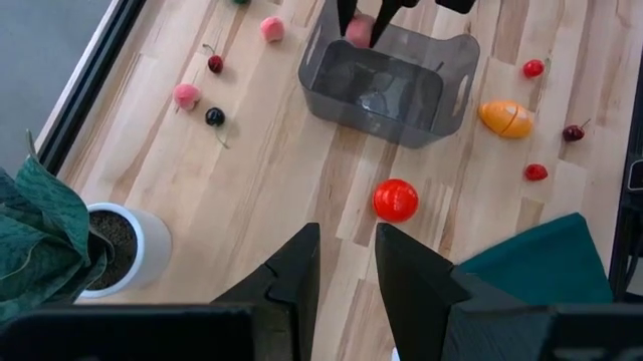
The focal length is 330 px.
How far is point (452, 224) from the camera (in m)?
0.430
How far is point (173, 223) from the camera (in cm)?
40.9
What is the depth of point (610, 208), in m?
0.446
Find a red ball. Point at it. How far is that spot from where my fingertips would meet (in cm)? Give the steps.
Where the fingertips would meet: pixel (353, 240), depth ≈ 11.0 cm
Red ball: pixel (396, 201), depth ≈ 39.2 cm
Ahead = object depth - fingertip depth = 39.2 - 11.0 = 28.2 cm
Right of the fingertips ≈ 7.7 cm
Down from the fingertips ≈ 0.2 cm
Straight-line distance = √(ahead² + right² + down²) = √(28.2² + 7.7² + 0.2²) = 29.2 cm
